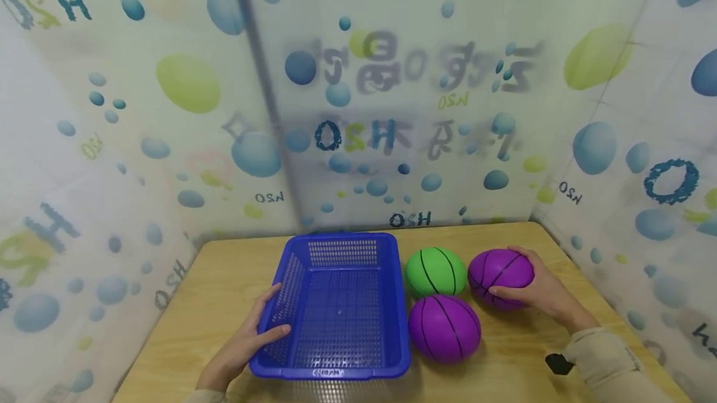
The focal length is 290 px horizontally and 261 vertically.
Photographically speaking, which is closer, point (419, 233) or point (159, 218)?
point (159, 218)

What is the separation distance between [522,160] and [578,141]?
121 millimetres

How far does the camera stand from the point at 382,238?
27.92 inches

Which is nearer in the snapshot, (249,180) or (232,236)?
(249,180)

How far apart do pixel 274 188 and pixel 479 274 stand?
1.766 feet

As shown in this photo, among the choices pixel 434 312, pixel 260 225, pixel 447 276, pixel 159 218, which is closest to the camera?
pixel 434 312

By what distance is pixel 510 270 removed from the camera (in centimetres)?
57.2

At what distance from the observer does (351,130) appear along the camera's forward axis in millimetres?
708

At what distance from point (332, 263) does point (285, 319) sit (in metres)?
0.194

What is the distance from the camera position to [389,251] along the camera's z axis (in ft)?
2.210

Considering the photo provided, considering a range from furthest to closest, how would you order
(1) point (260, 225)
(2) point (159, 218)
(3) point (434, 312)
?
(1) point (260, 225), (2) point (159, 218), (3) point (434, 312)

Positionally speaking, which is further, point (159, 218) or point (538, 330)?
point (159, 218)

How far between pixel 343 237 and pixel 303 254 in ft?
0.368

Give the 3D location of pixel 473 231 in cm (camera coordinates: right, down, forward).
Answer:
(33.2, 9.5, 85.0)

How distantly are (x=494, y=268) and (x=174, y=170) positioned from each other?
2.599 ft

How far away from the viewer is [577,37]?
0.577m

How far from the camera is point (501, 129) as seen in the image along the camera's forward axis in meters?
0.723

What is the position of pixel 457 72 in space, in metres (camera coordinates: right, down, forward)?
(0.213, -0.311, 0.637)

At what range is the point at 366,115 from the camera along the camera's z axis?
26.98 inches

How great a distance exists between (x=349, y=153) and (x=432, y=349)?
50.4 cm

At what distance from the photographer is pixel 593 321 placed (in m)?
0.467

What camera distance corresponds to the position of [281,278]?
2.066 ft

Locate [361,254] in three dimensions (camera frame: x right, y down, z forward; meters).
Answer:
(0.007, 0.146, 0.729)
